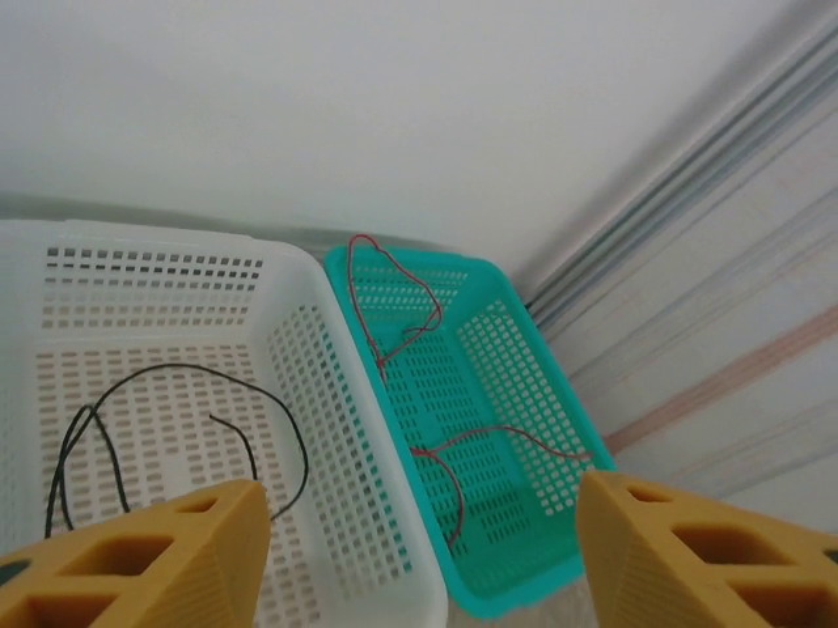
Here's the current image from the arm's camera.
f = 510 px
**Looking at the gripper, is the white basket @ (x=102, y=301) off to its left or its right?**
Left, that's it.

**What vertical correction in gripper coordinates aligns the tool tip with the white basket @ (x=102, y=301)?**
The gripper should go 10.2 cm down.

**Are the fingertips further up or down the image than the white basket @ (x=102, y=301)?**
The fingertips are further down in the image.

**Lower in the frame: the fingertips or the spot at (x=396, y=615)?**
The spot at (x=396, y=615) is lower in the frame.

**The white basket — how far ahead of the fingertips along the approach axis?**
30.1 cm ahead.

